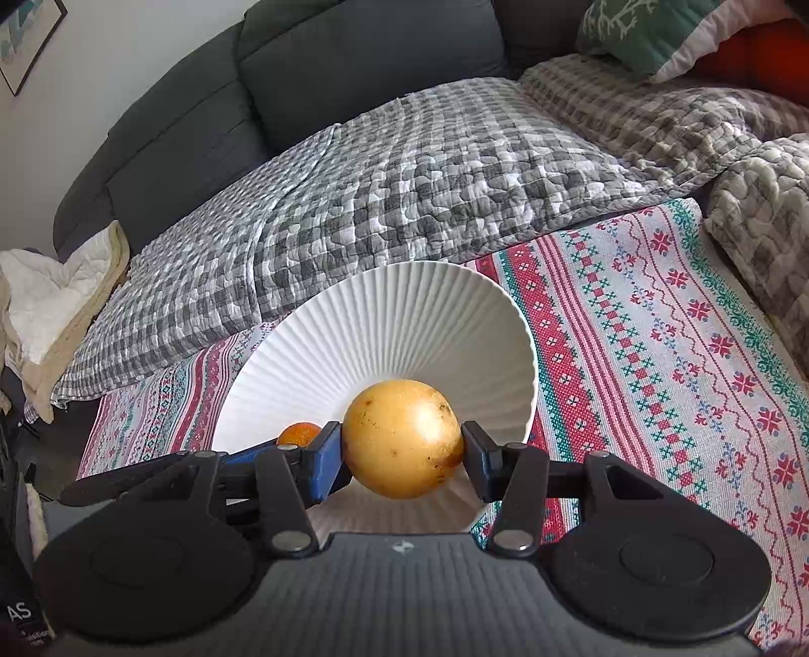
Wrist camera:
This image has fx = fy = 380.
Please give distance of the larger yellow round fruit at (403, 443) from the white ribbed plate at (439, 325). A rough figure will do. 12 centimeters
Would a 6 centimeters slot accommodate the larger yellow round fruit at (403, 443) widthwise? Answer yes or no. Yes
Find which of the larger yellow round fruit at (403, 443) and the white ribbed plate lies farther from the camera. The white ribbed plate
